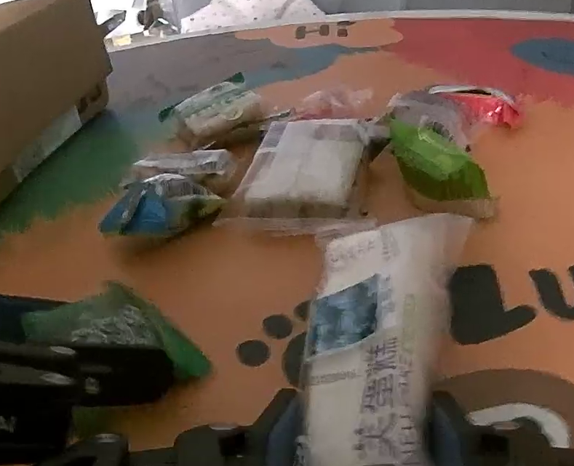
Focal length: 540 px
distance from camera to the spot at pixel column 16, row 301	18.3 cm
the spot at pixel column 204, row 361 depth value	19.2 cm
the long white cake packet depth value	13.0 cm
